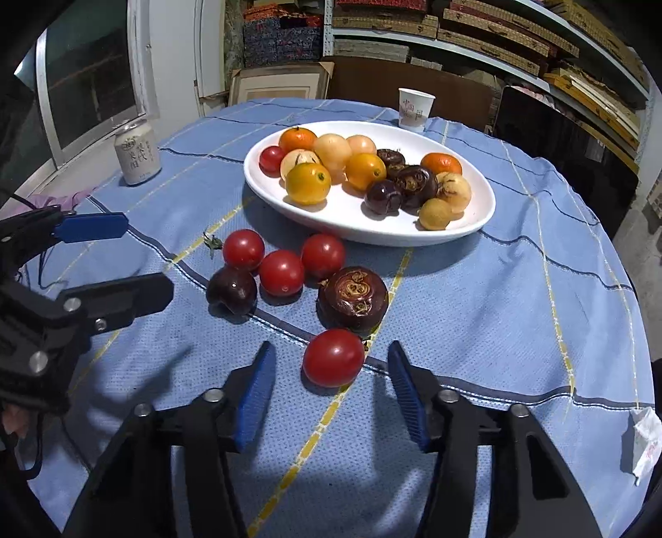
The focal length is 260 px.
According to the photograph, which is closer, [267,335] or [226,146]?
[267,335]

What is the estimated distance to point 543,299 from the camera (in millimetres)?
170

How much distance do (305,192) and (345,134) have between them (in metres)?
0.179

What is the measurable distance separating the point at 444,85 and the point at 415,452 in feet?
4.556

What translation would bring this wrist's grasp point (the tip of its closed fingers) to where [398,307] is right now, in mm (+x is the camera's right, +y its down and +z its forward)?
(42, -20, 36)

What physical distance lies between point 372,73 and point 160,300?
4.616ft

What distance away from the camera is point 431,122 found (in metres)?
0.481

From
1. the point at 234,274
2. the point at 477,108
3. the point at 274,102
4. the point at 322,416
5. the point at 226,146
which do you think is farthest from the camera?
the point at 477,108

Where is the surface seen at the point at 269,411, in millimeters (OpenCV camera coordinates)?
(-33, 68, 119)

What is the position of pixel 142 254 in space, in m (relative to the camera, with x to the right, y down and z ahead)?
(-0.175, -0.026, 0.186)

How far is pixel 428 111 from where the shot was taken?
394 millimetres

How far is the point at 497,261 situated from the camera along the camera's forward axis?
0.195 meters

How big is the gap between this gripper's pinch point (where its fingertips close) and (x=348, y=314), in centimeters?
2.2

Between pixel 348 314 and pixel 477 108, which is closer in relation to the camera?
pixel 348 314

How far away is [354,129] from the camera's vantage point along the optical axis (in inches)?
12.22

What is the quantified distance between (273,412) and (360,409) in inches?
1.79

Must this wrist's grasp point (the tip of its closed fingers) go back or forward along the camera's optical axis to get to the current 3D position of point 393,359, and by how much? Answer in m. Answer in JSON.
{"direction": "back", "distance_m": 0.021}

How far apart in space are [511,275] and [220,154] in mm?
394

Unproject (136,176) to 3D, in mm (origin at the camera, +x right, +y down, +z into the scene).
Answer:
(-286, -154, 266)

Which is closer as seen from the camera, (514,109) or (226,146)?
(226,146)

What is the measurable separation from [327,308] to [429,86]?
1325 millimetres

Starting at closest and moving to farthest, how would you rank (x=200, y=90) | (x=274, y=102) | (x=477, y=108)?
(x=274, y=102), (x=477, y=108), (x=200, y=90)

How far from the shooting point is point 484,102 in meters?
0.843

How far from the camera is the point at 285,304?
0.536 ft

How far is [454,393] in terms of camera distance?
73 millimetres

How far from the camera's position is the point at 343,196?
0.227 metres

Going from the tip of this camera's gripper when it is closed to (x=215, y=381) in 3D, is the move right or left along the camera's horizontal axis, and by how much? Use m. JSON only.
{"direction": "left", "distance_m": 0.067}
